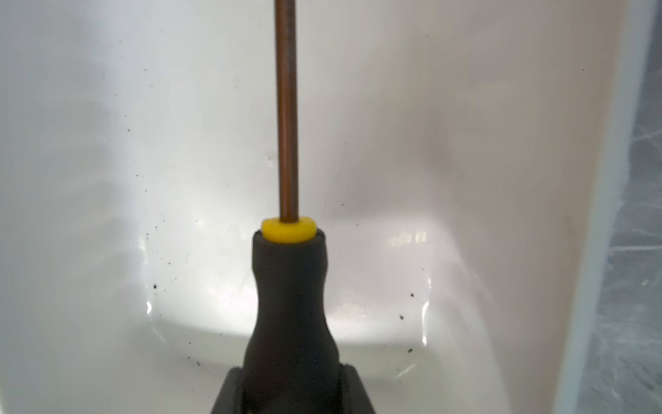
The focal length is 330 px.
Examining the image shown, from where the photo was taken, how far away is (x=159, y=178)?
137 millimetres

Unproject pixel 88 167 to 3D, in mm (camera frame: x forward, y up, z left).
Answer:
(123, 15, 97)

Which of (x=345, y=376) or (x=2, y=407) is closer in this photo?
(x=345, y=376)

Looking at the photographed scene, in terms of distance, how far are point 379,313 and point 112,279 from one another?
0.388 ft

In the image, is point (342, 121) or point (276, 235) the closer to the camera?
point (276, 235)

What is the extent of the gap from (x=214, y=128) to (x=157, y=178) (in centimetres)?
3.4

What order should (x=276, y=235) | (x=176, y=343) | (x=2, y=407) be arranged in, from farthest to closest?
1. (x=176, y=343)
2. (x=2, y=407)
3. (x=276, y=235)

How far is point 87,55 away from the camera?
0.388 ft

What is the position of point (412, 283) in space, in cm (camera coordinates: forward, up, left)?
(14.4, -3.0, -3.4)

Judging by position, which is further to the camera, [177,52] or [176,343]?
[176,343]

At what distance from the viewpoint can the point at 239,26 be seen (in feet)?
0.39

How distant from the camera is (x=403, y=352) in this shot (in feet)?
0.50

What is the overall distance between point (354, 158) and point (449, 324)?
75 millimetres

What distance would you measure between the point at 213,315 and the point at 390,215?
3.70 inches

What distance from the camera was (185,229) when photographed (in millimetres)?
143

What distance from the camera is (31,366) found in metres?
0.11

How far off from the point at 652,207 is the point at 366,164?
10.6 cm

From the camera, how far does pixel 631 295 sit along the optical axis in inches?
5.64

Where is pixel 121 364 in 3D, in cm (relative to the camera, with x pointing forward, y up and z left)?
(14.3, -6.7, 9.6)

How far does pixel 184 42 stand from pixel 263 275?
94mm

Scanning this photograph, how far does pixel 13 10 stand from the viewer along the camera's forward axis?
95 millimetres

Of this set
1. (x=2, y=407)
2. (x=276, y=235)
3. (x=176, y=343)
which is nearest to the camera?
(x=276, y=235)

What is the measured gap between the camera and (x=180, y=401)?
0.503ft
